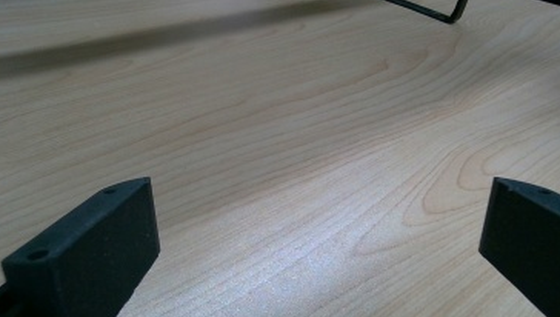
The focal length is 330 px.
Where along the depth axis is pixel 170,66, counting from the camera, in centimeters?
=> 28.5 centimeters
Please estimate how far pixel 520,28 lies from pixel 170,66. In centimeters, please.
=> 41.7 centimeters
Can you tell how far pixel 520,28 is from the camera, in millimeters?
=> 410 millimeters
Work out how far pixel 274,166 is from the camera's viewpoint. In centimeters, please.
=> 19.8 centimeters
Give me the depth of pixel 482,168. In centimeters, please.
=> 20.7 centimeters
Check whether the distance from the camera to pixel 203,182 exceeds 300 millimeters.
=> no
